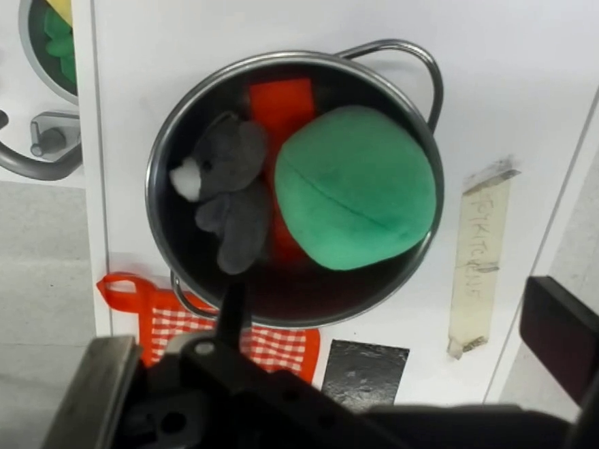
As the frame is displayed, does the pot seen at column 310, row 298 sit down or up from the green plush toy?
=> down
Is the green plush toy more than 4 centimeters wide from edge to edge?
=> yes
